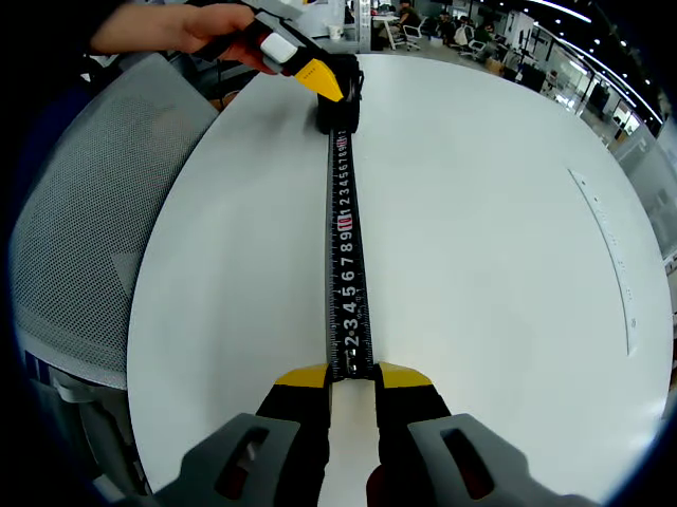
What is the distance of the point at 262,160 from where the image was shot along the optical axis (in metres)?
0.209

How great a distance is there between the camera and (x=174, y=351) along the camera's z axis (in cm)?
12.9

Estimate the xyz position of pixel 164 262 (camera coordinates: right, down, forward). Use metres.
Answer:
(-0.176, 0.003, 0.164)

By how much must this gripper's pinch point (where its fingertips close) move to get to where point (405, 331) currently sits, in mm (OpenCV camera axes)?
(32, -17, 6)

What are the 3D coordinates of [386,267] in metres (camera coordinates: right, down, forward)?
(0.026, 0.006, 0.150)

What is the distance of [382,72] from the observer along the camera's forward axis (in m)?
0.317

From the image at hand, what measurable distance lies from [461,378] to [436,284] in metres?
0.066

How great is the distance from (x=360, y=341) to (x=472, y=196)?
0.156m

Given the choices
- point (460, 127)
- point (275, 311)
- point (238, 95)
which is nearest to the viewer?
point (275, 311)

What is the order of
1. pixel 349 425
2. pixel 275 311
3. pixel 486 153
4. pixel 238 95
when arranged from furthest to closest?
1. pixel 238 95
2. pixel 486 153
3. pixel 275 311
4. pixel 349 425

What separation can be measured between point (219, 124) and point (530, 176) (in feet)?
1.453

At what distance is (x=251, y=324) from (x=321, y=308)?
50 mm

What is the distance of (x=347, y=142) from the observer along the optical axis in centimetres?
19.2

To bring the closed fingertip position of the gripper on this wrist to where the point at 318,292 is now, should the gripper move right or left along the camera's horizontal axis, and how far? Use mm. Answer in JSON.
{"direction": "left", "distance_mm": 23}

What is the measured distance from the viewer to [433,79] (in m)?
0.303

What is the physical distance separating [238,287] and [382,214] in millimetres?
121

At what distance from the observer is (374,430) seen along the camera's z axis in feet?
0.344

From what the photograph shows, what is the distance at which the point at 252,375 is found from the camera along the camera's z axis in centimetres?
12.3

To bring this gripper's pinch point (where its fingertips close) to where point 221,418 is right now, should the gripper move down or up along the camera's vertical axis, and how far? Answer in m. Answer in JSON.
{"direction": "down", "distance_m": 0.050}

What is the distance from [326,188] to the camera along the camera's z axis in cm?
18.1

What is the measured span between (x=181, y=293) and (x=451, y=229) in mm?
226

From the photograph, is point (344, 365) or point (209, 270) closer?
point (344, 365)

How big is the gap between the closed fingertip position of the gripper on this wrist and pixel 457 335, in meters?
0.068

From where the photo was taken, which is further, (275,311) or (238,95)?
(238,95)

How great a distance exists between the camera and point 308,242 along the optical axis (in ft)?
0.531

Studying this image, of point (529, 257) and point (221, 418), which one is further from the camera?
point (529, 257)

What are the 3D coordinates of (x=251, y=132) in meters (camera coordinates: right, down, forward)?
(-0.125, -0.165, 0.239)
